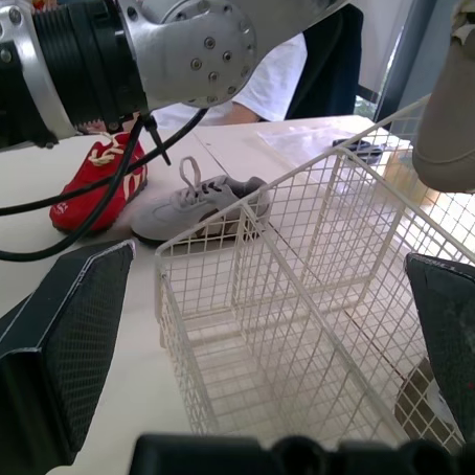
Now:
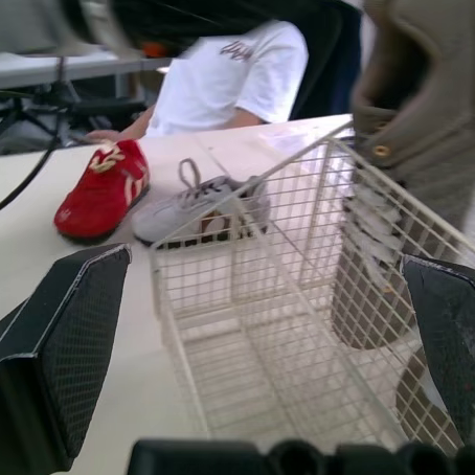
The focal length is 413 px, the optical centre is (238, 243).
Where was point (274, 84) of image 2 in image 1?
[273, 81]
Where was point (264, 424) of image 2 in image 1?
[265, 430]
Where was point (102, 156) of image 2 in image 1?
[100, 149]
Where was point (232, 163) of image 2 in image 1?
[231, 161]
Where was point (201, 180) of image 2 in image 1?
[201, 178]
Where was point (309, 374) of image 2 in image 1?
[309, 380]
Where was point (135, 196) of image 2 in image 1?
[133, 191]
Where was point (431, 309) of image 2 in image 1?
on the gripper
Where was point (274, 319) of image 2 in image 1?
[275, 324]
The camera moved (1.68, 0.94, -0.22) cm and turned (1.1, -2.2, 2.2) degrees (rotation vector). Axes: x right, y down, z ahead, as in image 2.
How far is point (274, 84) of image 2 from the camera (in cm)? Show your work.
Match in image 1: (273, 81)
Lens distortion: small
Corrected for the turn = (273, 81) rotated by (-1.1, 2.2, -2.2) degrees = (283, 88)
Shift in x = 283 − 274 = 9 px, too small to triangulate
Depth by eye ≈ 91.3 cm
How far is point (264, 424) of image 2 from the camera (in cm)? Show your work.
Match in image 1: (265, 430)
Lens distortion: small
Corrected for the turn = (265, 430) rotated by (-1.1, 2.2, -2.2) degrees = (289, 439)
Shift in x = 289 − 264 = 25 px
Pixels from centre = 289 − 238 = 51 px
Depth = (focal length × move right − pixels from centre × move ahead) / shift = (413 × 1.68 − 51 × (-0.22)) / 25 = (693.84 − (-11.22)) / 25 = 705.06 / 25 = 28.2 cm
